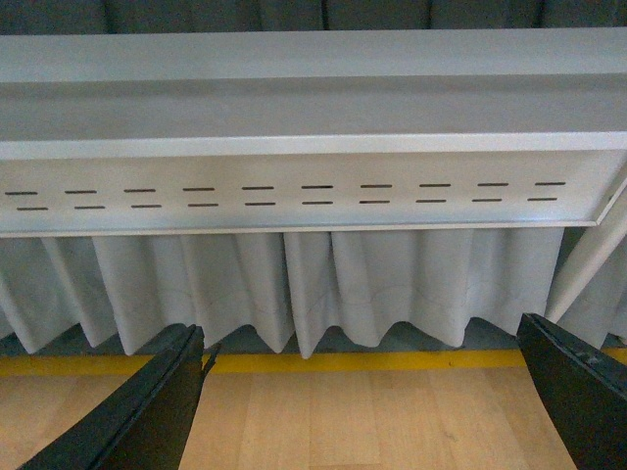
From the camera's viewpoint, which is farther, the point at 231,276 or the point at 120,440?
the point at 231,276

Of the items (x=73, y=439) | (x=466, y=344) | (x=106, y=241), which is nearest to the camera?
(x=73, y=439)

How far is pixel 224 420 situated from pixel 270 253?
0.322m

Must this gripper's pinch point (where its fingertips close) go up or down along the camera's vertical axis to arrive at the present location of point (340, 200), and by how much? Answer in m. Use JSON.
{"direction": "up", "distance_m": 0.079}

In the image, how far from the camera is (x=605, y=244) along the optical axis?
24.11 inches

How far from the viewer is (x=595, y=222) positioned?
58.9cm

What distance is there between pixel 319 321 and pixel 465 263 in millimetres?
298

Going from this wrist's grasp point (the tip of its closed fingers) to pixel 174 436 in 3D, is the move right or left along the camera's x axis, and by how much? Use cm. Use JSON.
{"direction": "left", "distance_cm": 3.8}

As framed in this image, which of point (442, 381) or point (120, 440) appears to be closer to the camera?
point (120, 440)

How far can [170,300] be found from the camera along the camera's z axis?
2.569 feet

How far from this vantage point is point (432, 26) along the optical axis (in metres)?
0.553

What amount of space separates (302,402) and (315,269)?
259 mm

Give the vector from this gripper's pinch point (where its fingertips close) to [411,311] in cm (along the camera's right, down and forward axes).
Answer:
(19.1, 12.4, 69.0)

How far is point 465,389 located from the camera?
76.0 cm

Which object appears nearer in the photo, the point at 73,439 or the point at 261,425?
the point at 73,439

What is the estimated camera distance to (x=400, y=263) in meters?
0.764

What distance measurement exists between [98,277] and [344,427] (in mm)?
554

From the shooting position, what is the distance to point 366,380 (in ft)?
2.555

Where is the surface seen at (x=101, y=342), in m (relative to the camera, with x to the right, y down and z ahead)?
(-0.444, 0.214, 0.809)

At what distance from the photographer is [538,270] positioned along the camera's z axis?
0.700 metres

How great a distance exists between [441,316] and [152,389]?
736 mm

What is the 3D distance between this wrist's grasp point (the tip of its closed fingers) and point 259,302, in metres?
0.662

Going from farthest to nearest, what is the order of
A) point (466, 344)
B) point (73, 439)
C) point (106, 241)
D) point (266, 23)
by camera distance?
point (466, 344) > point (106, 241) > point (266, 23) > point (73, 439)

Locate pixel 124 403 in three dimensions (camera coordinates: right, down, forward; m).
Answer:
(-0.035, 0.030, 0.071)

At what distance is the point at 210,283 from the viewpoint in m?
0.754

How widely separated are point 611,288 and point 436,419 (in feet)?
1.377

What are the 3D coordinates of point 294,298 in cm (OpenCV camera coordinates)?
(-3.6, 10.7, 71.5)
